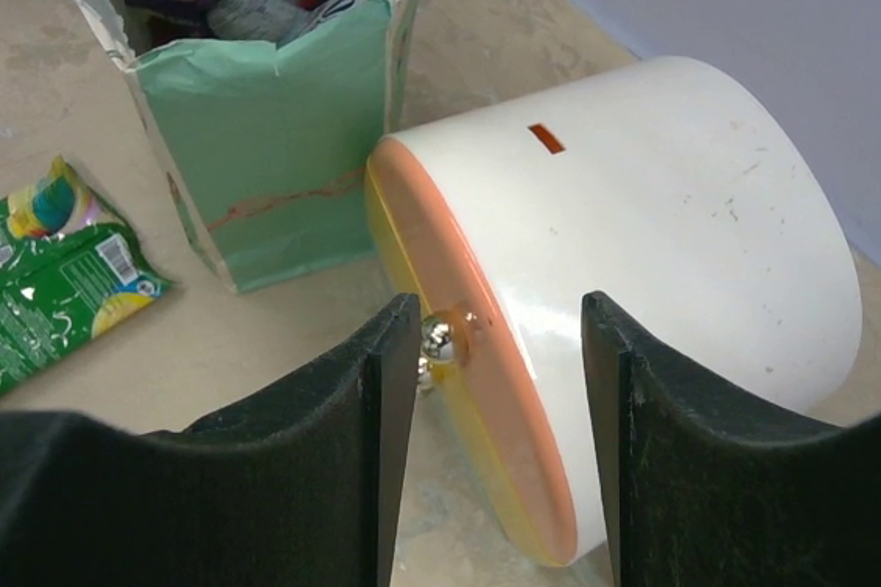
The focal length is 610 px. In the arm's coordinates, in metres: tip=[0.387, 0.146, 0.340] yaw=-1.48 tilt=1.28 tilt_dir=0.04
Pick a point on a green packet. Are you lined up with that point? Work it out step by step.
Green packet: at (75, 273)
Going straight down, the gripper lands at: (425, 425)
Offset right in the picture ≈ -0.247 m
Offset up in the picture ≈ 0.094 m
Picture right, in the arm's axes = (cos(yaw), sin(yaw)) = (cos(-1.48), sin(-1.48)) = (0.091, -0.996)
Picture up, in the arm's axes = (-sin(yaw), cos(yaw)) = (0.996, 0.091)
Move = offset right × picture right + offset up × picture up = -0.247 × (0.091, -0.996) + 0.094 × (0.996, 0.091) = (0.071, 0.255) m
New position = tip + move = (0.387, 0.146) + (0.071, 0.255) = (0.458, 0.401) m
Length of the move = √(0.071² + 0.255²) = 0.265 m
Lined up (within 0.02 m)? 0.265 ≥ 0.02, so no
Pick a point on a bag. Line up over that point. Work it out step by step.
Bag: at (262, 130)
Going straight down, the gripper lands at: (425, 425)
Offset right in the picture ≈ -0.092 m
Offset up in the picture ≈ 0.111 m
Picture right, in the arm's axes = (cos(yaw), sin(yaw)) = (cos(-1.48), sin(-1.48)) = (0.091, -0.996)
Picture up, in the arm's axes = (-sin(yaw), cos(yaw)) = (0.996, 0.091)
Move = offset right × picture right + offset up × picture up = -0.092 × (0.091, -0.996) + 0.111 × (0.996, 0.091) = (0.102, 0.102) m
New position = tip + move = (0.387, 0.146) + (0.102, 0.102) = (0.489, 0.248) m
Length of the move = √(0.102² + 0.102²) = 0.144 m
Lined up already (within 0.02 m)? 0.144 ≥ 0.02, so no
